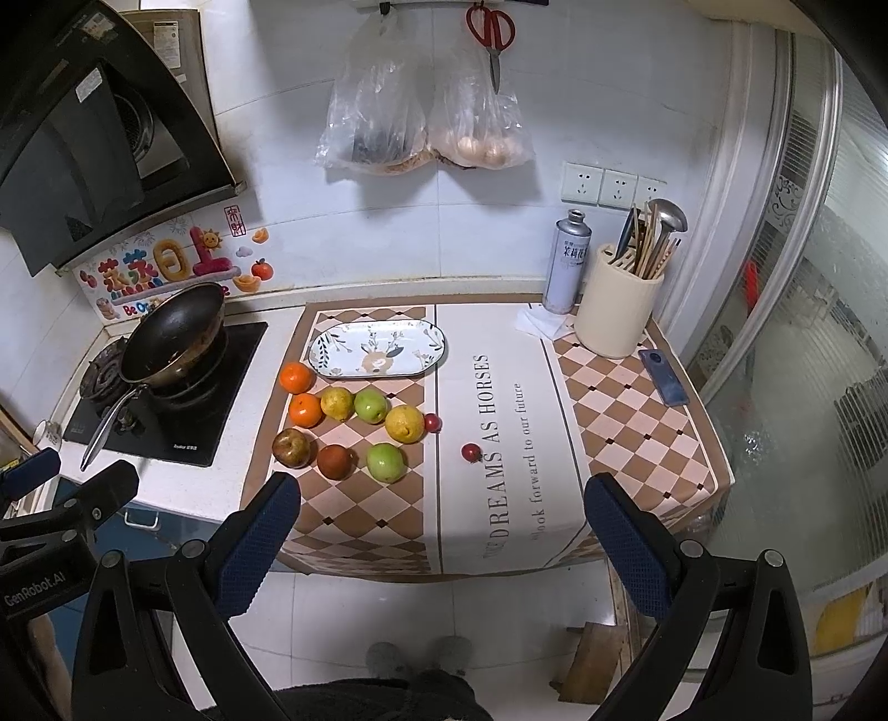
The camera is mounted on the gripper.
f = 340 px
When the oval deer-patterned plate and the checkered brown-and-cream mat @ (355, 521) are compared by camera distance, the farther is the oval deer-patterned plate.
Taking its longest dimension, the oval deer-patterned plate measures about 28.2 cm.
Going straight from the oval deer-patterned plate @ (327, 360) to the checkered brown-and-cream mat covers 33.8 cm.
